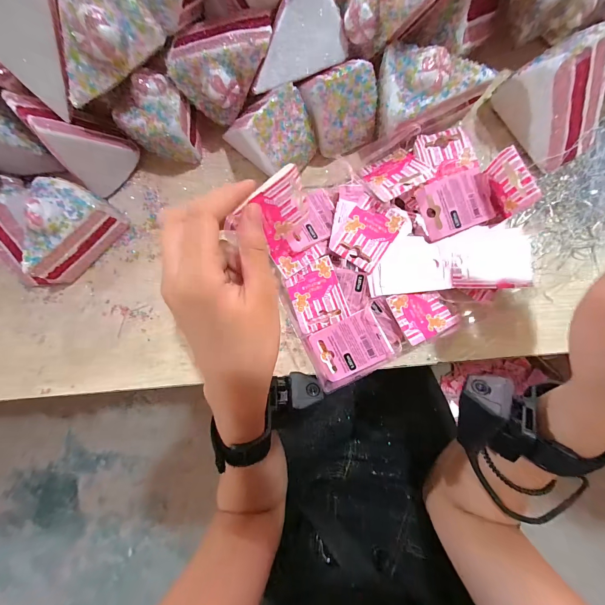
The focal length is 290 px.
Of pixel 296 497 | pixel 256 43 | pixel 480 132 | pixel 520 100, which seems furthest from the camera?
pixel 296 497

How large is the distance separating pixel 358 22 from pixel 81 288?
13.44 inches

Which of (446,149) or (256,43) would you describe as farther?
(446,149)

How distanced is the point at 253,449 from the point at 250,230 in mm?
166

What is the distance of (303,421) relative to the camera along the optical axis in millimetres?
347

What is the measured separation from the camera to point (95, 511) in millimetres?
1011

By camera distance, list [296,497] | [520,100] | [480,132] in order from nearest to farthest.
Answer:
1. [520,100]
2. [480,132]
3. [296,497]

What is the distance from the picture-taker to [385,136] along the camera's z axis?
25.0 cm

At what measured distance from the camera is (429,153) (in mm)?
244

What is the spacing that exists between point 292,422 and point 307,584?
0.142m

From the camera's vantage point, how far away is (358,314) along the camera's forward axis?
242 millimetres

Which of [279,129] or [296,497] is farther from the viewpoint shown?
[296,497]

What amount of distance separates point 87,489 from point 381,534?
1205mm

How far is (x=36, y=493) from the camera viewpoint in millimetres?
1064

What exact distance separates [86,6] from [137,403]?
1.076 meters

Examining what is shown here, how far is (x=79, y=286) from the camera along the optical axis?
0.957ft

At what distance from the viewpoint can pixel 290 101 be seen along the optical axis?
22.6 cm

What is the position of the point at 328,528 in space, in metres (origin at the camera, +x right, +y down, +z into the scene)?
(0.027, 0.238, 0.302)

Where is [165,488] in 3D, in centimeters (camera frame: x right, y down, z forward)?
(-46.4, 62.9, 96.9)

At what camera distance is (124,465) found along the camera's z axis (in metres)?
1.004

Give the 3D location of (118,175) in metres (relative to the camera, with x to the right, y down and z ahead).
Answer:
(-0.182, -0.126, 0.282)

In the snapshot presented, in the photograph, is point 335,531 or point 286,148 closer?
point 286,148

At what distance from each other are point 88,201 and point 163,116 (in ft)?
0.315
